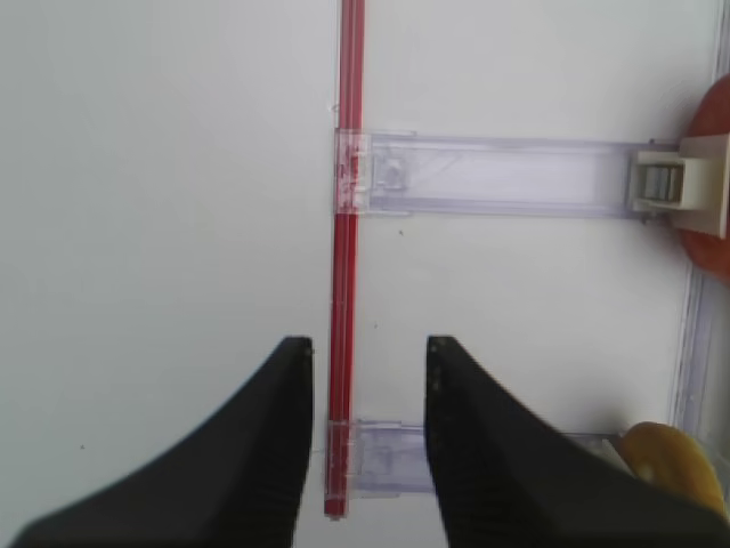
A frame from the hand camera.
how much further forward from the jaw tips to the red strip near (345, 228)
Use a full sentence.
Along where the gripper points, the separation between its tips and the red strip near (345, 228) is 14.4 cm.
